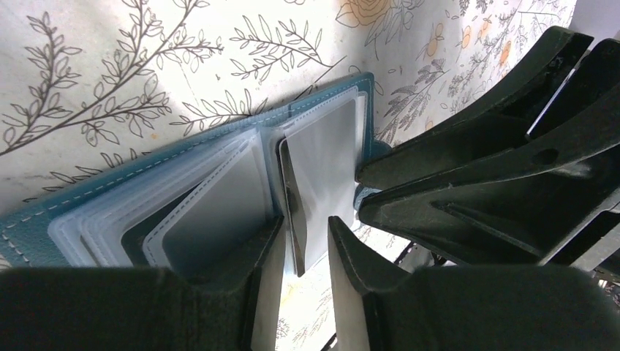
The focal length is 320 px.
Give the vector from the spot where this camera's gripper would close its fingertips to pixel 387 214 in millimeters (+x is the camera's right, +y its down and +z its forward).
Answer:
(38, -2, 1)

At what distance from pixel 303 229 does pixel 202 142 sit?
7.2cm

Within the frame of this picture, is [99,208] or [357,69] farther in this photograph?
[357,69]

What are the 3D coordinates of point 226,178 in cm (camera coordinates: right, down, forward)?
(-3.3, 0.0, 12.0)

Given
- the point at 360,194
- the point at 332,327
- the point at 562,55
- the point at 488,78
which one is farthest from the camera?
the point at 488,78

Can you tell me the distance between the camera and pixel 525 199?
0.444 ft

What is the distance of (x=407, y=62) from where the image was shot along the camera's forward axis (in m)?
0.19

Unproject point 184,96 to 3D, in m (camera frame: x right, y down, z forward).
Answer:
(-0.043, -0.028, 0.106)

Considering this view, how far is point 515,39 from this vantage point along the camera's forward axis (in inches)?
11.56

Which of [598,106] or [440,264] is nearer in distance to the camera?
[598,106]

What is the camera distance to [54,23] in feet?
0.25

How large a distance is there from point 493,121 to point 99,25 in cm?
16.3

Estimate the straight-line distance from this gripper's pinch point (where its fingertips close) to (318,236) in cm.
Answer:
3.4

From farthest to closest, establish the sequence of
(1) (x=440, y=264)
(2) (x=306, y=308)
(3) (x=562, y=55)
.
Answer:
(1) (x=440, y=264), (2) (x=306, y=308), (3) (x=562, y=55)

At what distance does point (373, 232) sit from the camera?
0.24 meters

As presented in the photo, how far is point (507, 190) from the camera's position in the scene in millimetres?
134

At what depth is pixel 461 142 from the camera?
0.529ft

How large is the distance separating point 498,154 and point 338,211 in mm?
88

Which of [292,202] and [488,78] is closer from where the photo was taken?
[292,202]

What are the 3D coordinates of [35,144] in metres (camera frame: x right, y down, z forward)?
(-0.074, -0.009, 0.083)

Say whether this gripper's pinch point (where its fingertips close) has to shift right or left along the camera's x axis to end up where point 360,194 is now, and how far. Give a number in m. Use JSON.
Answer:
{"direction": "right", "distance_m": 0.032}

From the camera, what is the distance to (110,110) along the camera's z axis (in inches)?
3.63

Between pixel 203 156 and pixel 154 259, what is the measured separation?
0.04 meters

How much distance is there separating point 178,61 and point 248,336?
8.4 centimetres

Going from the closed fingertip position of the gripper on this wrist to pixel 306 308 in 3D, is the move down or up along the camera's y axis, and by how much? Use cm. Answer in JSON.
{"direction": "down", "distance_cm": 7.0}

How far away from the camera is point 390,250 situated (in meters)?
0.28

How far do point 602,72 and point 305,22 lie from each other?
12.5 centimetres
